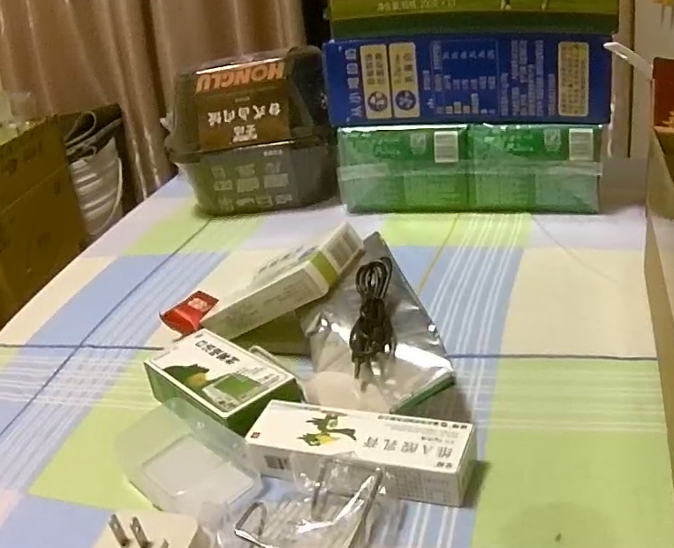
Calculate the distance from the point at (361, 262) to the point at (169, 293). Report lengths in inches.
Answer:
About 9.0 inches, straight-line.
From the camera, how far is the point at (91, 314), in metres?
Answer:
Close to 0.615 metres.
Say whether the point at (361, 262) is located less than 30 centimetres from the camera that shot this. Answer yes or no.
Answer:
No.
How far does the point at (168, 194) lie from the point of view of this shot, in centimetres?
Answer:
Somewhere near 89.4 centimetres.
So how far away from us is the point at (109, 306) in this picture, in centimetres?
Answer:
About 62.3 centimetres from the camera.
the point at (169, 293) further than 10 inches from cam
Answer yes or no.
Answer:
Yes.
